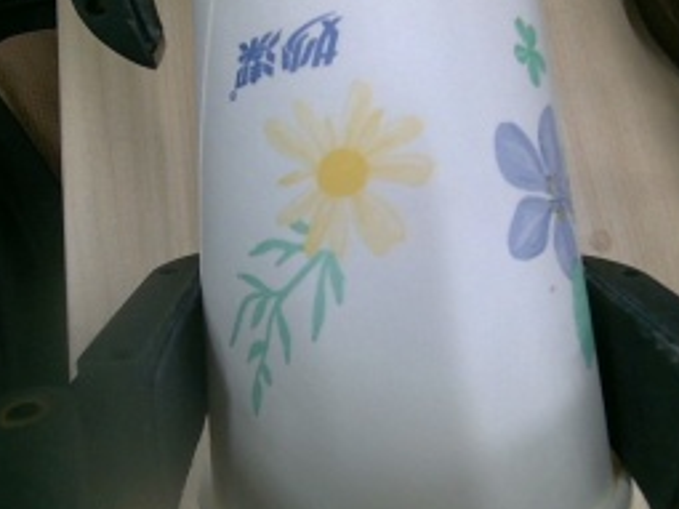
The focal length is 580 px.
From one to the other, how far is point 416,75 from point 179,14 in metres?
0.15

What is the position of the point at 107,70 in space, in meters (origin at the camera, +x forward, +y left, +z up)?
(0.180, 0.072, 0.057)

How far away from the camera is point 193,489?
5.68 inches

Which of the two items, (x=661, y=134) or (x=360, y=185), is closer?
(x=360, y=185)

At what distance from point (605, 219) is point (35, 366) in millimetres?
209

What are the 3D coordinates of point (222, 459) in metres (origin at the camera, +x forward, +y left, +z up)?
(0.067, 0.014, -0.024)

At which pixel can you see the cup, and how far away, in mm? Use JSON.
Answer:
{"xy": [390, 270], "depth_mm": 58}

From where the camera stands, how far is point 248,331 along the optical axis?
0.205 feet

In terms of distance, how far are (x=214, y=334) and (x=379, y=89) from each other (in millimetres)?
33

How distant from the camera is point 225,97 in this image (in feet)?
0.22

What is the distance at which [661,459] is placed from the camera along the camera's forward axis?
0.06 metres

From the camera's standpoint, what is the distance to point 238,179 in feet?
0.21

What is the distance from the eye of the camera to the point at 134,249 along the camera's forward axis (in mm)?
164

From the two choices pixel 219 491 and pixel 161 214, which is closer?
pixel 219 491

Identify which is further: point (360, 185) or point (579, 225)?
point (579, 225)

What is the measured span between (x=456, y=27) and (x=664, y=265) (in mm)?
123

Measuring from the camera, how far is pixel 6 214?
23.8 cm

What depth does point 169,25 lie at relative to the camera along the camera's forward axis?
0.18 m
